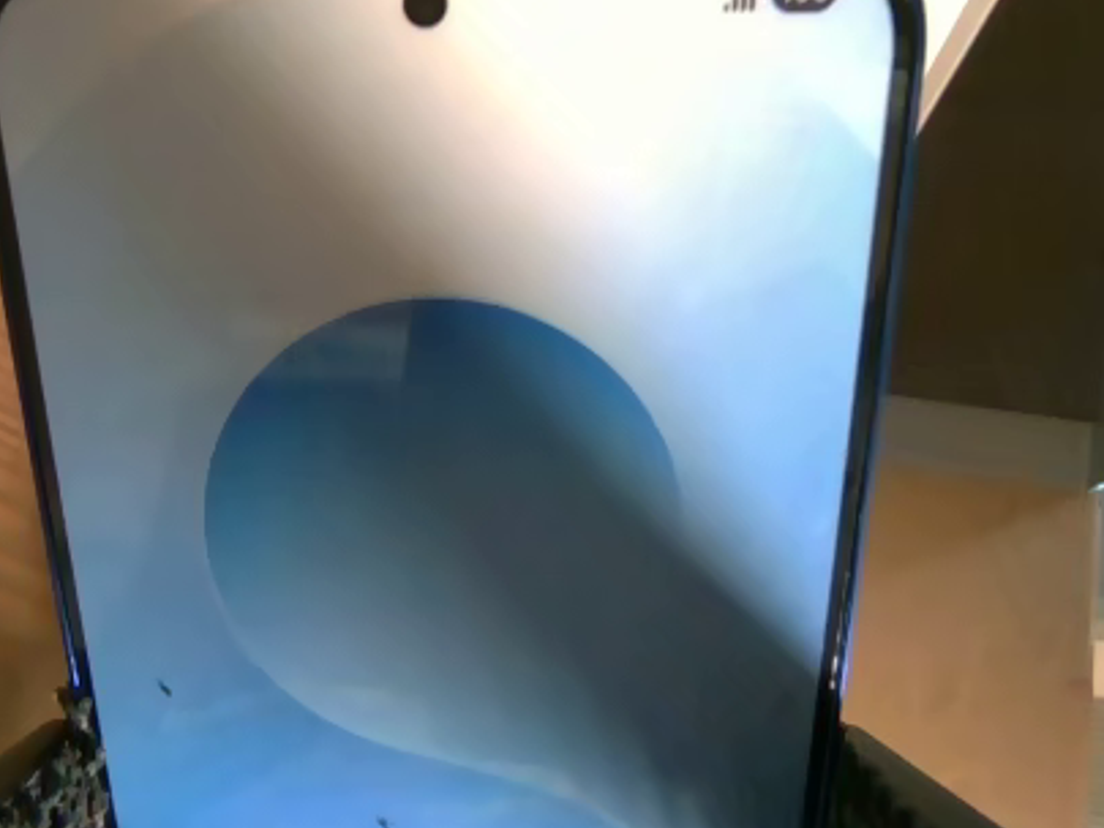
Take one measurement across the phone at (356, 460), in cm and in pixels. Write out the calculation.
True span ~ 7.3 cm
Edge pixels: (36, 460), (865, 460)
Span in the image = 865 - 36 = 829 px
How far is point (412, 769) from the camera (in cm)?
8.6
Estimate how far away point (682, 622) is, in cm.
8.0
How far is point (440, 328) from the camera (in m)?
0.07
